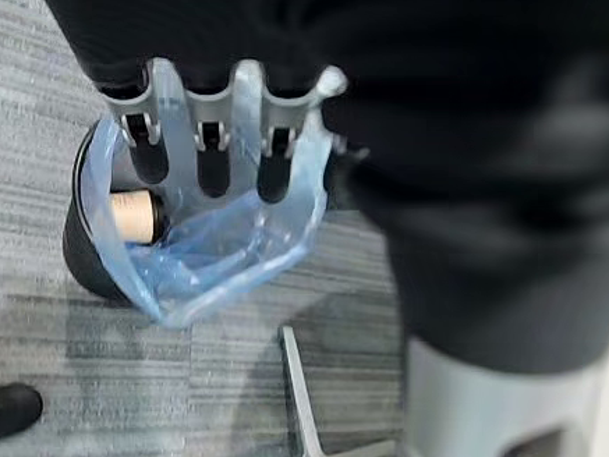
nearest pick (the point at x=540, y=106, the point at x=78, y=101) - the point at x=540, y=106
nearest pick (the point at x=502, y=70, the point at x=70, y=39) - the point at x=502, y=70
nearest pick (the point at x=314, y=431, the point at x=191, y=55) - the point at x=191, y=55
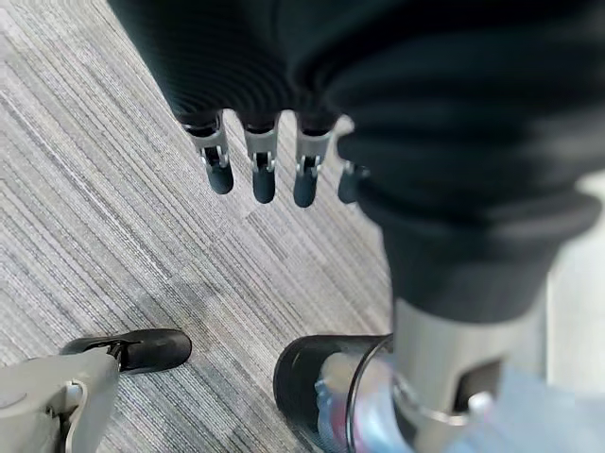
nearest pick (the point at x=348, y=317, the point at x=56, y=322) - the point at x=56, y=322
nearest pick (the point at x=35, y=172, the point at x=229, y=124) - the point at x=35, y=172
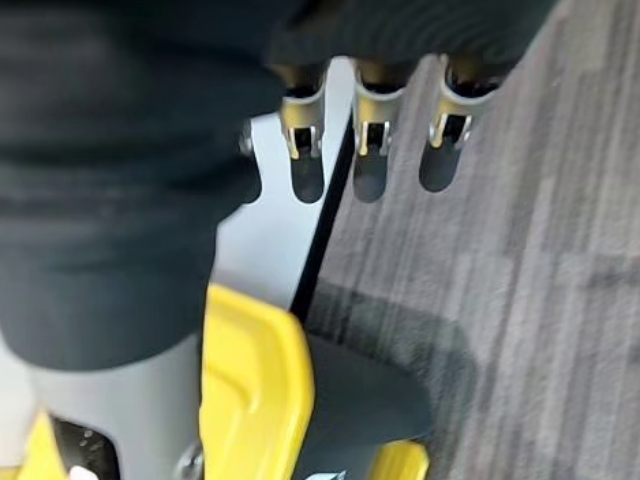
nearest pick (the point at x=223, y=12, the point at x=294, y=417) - the point at x=223, y=12
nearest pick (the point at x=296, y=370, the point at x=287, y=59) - the point at x=287, y=59
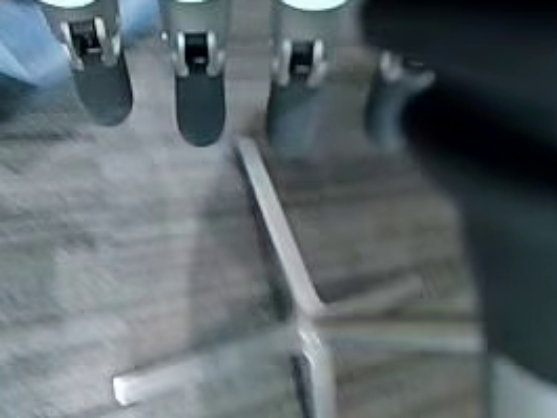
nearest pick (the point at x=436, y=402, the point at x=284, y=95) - the point at x=284, y=95
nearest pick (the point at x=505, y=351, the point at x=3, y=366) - the point at x=505, y=351
